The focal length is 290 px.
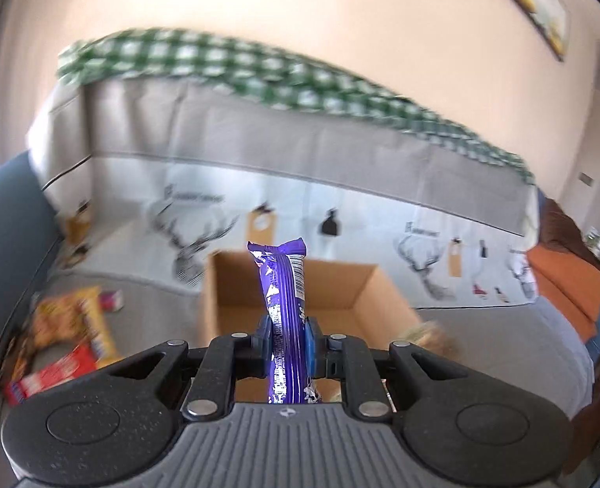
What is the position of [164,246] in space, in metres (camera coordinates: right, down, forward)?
(-0.275, 0.003, 0.546)

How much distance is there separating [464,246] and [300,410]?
3.156 feet

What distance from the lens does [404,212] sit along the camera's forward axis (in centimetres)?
76.0

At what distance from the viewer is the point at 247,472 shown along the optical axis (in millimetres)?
40

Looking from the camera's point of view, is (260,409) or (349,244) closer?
(260,409)

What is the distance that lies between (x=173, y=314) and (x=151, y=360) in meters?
0.378

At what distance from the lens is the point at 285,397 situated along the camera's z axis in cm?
11.8

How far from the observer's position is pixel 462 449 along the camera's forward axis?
0.041 metres

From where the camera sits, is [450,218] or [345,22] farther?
[450,218]

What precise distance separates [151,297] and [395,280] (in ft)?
1.864

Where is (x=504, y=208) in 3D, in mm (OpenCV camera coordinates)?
(807, -145, 938)

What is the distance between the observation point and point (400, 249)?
2.529ft

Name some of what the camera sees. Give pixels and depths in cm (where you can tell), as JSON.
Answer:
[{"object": "red pack", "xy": [51, 373]}, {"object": "cardboard box", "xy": [361, 288], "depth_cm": 50.6}, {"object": "purple snack bar", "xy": [284, 300], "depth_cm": 13.9}, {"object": "yellow bag", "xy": [75, 320], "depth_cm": 29.6}, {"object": "grey cover", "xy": [495, 343], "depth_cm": 60.8}]

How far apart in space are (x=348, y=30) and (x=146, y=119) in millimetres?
588

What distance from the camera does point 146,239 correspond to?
0.534m

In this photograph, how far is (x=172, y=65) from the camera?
1.504ft

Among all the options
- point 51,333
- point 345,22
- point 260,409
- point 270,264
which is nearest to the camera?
point 260,409

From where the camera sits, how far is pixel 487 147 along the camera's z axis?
32.89 inches
